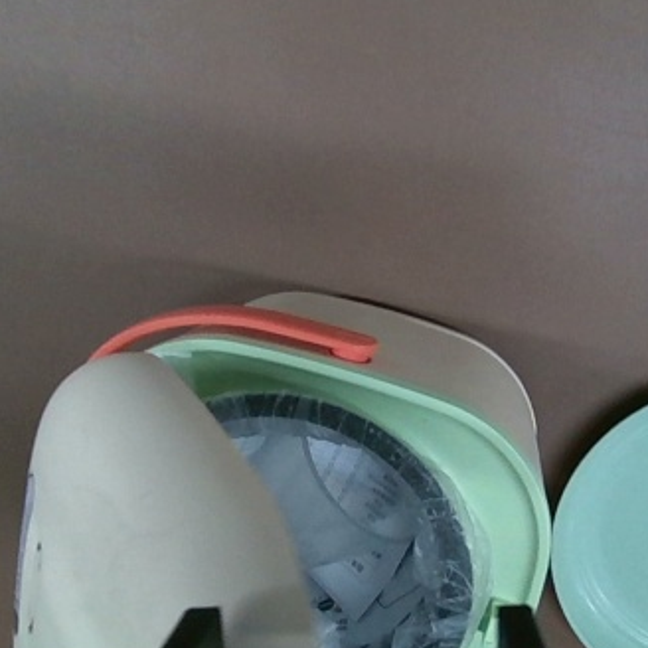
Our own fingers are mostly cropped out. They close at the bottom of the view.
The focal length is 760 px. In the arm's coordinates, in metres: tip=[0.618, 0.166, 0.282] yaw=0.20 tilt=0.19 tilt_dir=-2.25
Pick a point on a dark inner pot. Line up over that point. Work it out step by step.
Dark inner pot: at (368, 566)
Going straight down, the gripper lands at: (438, 423)
Offset right in the image ≈ -0.028 m
Offset up in the image ≈ -0.059 m
Image right, in the arm's axes = (cos(yaw), sin(yaw)) = (cos(0.20), sin(0.20)) = (0.980, 0.199)
Image up, in the arm's axes = (-sin(yaw), cos(yaw)) = (-0.199, 0.980)
Move = offset right · image right + offset up · image up = -0.028 · (0.980, 0.199) + (-0.059) · (-0.199, 0.980) = (-0.016, -0.063) m
New position = tip + move = (0.618, 0.166) + (-0.016, -0.063) = (0.602, 0.103) m
Length of the move = √((-0.016)² + (-0.063)²) = 0.065 m
Lined up before the move (within 0.02 m)? 0.065 ≥ 0.02, so no
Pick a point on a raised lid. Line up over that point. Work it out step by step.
Raised lid: at (159, 558)
Going straight down, the gripper lands at: (438, 423)
Offset right in the image ≈ -0.051 m
Offset up in the image ≈ 0.005 m (measured in the arm's xy plane; from this camera angle, the point appears below the landing spot)
Image right, in the arm's axes = (cos(yaw), sin(yaw)) = (cos(0.20), sin(0.20)) = (0.980, 0.199)
Image up, in the arm's axes = (-sin(yaw), cos(yaw)) = (-0.199, 0.980)
Move = offset right · image right + offset up · image up = -0.051 · (0.980, 0.199) + 0.005 · (-0.199, 0.980) = (-0.051, -0.005) m
New position = tip + move = (0.618, 0.166) + (-0.051, -0.005) = (0.567, 0.161) m
Length of the move = √((-0.051)² + (-0.005)²) = 0.051 m
Lined up before the move (within 0.02 m)? 0.051 ≥ 0.02, so no
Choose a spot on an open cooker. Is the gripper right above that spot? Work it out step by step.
Open cooker: at (504, 457)
Going straight down, the gripper lands at: (438, 423)
Offset right in the image ≈ 0.023 m
Offset up in the image ≈ -0.011 m
Image right, in the arm's axes = (cos(yaw), sin(yaw)) = (cos(0.20), sin(0.20)) = (0.980, 0.199)
Image up, in the arm's axes = (-sin(yaw), cos(yaw)) = (-0.199, 0.980)
Move = offset right · image right + offset up · image up = 0.023 · (0.980, 0.199) + (-0.011) · (-0.199, 0.980) = (0.025, -0.006) m
New position = tip + move = (0.618, 0.166) + (0.025, -0.006) = (0.643, 0.160) m
Length of the move = √(0.025² + (-0.006)²) = 0.026 m
Lined up (within 0.02 m)? 0.026 ≥ 0.02, so no
